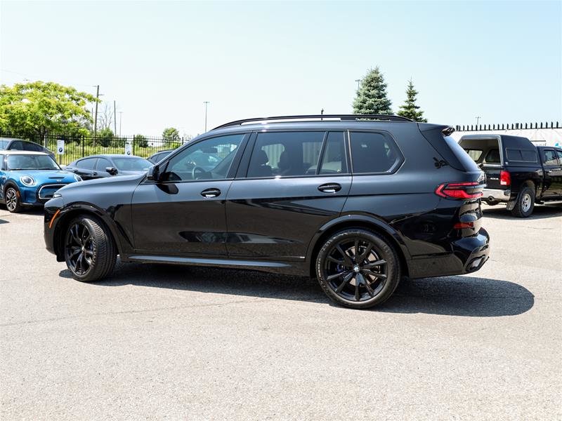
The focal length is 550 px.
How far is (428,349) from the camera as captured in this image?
4078 millimetres

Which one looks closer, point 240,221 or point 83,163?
point 240,221

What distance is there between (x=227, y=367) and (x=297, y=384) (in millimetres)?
540

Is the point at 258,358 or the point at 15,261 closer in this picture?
the point at 258,358

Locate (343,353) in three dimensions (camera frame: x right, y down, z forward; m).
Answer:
(0.45, 1.04, 3.96)

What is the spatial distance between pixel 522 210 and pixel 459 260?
30.9 ft

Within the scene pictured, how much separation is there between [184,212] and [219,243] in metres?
0.50

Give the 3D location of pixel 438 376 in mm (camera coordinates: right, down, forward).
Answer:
(1029, 1083, 3574)

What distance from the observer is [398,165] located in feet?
16.5

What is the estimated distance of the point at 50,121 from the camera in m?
44.8

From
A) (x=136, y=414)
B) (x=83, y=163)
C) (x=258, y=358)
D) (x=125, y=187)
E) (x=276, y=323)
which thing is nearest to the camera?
(x=136, y=414)

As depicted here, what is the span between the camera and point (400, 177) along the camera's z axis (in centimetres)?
498

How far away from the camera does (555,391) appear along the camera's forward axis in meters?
3.34

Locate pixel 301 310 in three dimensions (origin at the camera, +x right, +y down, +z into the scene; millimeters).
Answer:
(187, 933, 5105)

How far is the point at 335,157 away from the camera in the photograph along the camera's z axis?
524cm

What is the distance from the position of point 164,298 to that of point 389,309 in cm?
222

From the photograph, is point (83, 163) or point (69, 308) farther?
point (83, 163)

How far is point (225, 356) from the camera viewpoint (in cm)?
392

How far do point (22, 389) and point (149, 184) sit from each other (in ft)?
9.51

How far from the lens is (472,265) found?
495 cm

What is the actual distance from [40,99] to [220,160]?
42825 mm

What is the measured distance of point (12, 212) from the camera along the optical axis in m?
13.1

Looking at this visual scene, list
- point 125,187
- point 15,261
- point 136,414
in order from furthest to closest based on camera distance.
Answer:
point 15,261, point 125,187, point 136,414
